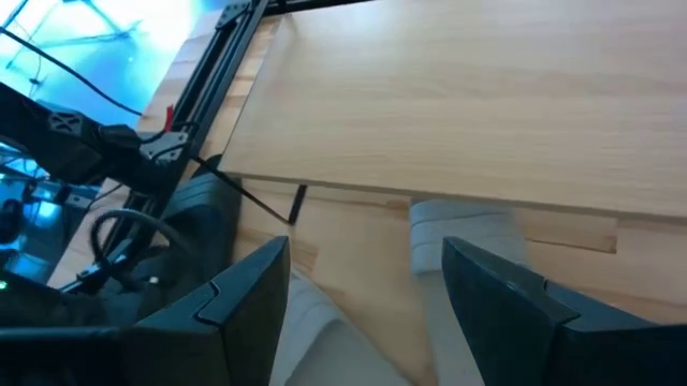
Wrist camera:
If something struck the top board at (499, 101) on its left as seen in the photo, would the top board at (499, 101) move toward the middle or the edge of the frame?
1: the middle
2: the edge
2

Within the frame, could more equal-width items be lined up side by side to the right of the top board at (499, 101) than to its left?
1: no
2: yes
1

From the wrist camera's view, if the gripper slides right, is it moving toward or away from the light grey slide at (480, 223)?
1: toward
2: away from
1

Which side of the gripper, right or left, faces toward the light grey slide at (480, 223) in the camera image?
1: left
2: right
2

